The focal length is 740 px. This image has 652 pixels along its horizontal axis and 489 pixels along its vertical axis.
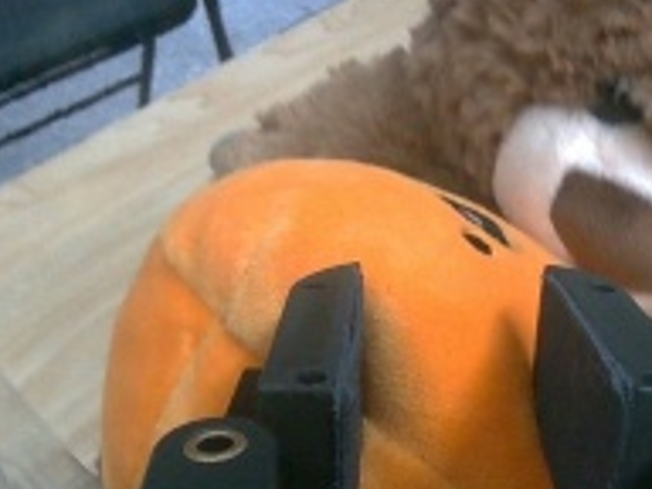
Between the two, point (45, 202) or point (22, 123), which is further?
point (22, 123)

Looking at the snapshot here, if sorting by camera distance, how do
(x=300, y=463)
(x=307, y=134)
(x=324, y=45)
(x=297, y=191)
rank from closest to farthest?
1. (x=300, y=463)
2. (x=297, y=191)
3. (x=307, y=134)
4. (x=324, y=45)

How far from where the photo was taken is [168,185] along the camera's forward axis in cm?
43.8

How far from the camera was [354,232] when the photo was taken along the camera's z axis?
118 mm

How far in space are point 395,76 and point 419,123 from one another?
2.0 cm

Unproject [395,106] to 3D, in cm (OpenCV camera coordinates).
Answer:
(2.2, -4.2, 23.2)

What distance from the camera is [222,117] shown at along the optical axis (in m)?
0.48

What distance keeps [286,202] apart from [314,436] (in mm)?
58

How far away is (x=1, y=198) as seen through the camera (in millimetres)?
434

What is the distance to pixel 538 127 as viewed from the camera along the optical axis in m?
0.16

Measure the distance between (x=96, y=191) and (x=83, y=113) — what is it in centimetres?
108.1

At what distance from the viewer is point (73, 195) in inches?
17.08

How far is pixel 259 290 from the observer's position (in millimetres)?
111

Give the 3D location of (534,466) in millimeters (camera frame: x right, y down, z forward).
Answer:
(29, 30, 97)

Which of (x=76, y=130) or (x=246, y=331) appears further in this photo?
(x=76, y=130)

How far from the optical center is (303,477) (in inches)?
2.92

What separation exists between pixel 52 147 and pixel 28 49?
1.891ft
